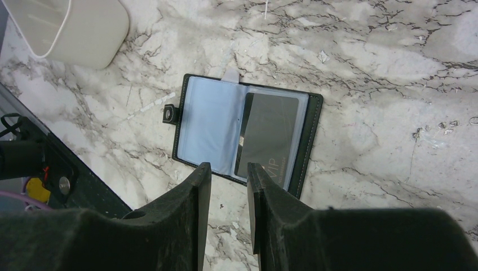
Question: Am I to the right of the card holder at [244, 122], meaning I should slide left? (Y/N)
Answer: N.

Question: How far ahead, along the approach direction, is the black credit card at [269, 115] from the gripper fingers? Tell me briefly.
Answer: I'd say 8.3 centimetres.

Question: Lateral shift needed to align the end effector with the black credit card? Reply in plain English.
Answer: Roughly 3.5 centimetres to the right for the black credit card.

